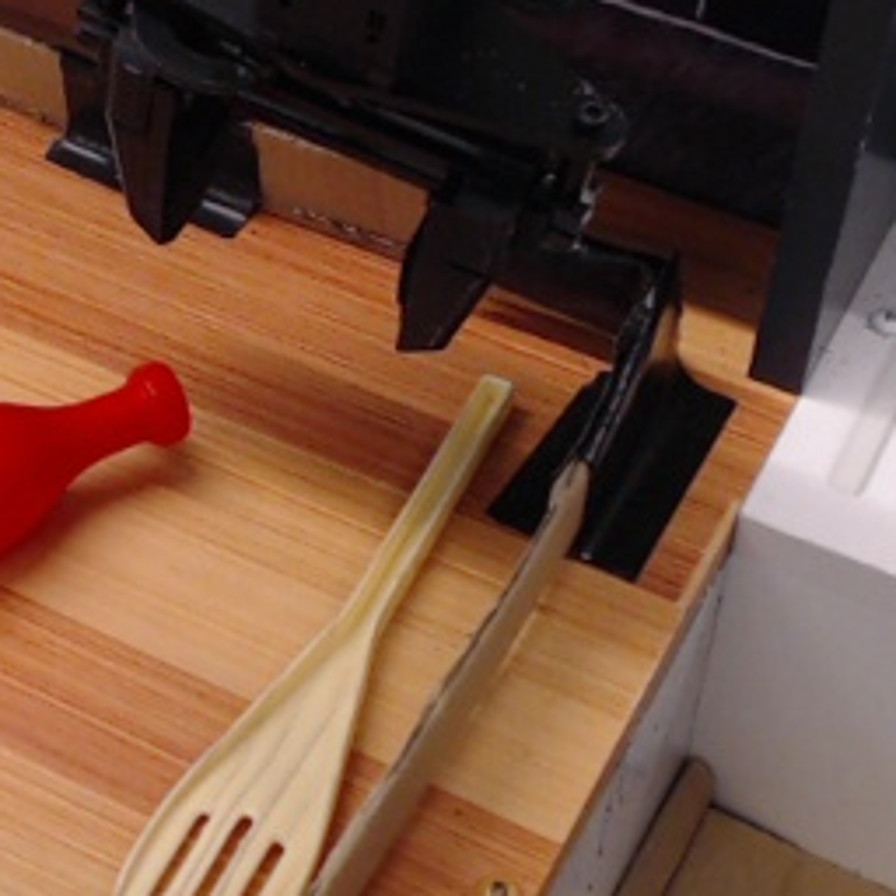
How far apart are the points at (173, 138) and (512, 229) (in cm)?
6.7
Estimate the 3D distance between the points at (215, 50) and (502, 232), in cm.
6.3
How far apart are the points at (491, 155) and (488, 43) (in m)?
0.020
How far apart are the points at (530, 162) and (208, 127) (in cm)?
7.6
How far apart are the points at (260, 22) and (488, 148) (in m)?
0.046
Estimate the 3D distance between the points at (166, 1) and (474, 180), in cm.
6.5
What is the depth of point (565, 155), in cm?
36.1
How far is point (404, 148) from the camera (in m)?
0.381
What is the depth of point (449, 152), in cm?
38.0
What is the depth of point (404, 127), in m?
0.382
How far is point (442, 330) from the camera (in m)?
0.403
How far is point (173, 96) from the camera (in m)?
0.386
